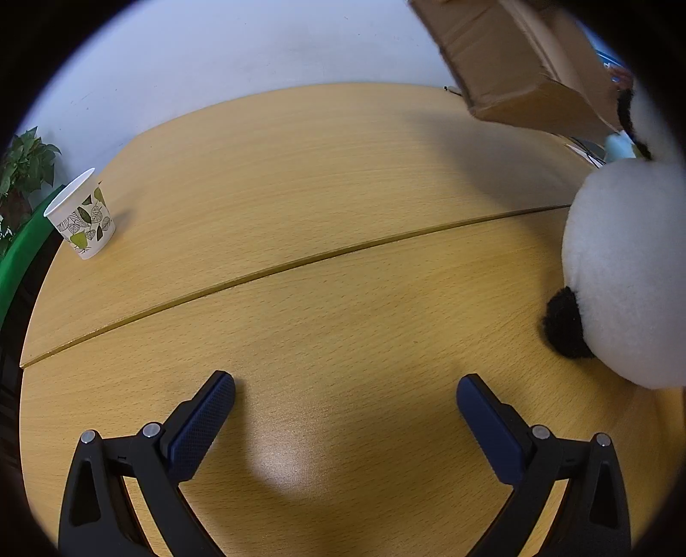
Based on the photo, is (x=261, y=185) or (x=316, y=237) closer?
(x=316, y=237)

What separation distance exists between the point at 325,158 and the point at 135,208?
0.705 ft

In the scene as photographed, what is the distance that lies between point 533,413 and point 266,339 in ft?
0.472

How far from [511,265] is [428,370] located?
0.103 meters

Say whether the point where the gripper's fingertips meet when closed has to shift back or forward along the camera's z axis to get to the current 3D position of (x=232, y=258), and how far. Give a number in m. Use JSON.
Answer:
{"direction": "forward", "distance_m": 0.027}

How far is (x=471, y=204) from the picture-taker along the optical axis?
19.6 centimetres

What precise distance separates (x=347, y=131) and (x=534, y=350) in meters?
0.318

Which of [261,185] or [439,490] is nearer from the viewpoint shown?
[439,490]

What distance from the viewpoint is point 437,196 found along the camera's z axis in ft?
0.655

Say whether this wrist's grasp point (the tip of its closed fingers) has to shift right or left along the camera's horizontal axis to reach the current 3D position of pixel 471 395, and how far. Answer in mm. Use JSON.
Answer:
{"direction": "right", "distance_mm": 50}

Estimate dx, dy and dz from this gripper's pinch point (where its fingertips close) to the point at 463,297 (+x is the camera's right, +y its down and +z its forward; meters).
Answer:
(0.069, -0.034, 0.010)

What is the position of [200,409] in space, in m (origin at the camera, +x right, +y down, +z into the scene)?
(-0.049, 0.039, 0.076)

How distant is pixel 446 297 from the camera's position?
0.463 feet

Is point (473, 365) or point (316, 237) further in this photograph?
point (316, 237)

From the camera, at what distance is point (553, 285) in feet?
0.480

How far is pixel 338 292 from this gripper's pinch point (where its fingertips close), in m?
0.039

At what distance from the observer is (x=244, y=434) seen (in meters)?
0.099

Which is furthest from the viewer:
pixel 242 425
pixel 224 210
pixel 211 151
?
pixel 211 151

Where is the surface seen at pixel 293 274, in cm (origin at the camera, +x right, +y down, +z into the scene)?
(-2.8, -1.3, 15.0)

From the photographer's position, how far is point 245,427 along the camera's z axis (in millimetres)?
101

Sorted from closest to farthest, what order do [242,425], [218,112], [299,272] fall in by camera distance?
[242,425] → [299,272] → [218,112]

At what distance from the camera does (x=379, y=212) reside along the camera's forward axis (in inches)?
7.25

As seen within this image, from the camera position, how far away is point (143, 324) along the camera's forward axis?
128 millimetres

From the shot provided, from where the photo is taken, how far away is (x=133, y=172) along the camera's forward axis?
286 mm

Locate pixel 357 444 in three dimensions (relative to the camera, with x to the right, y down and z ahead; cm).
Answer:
(0.6, 6.2, 9.8)

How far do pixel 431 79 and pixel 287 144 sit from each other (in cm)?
92.0

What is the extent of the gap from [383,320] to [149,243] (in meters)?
0.193
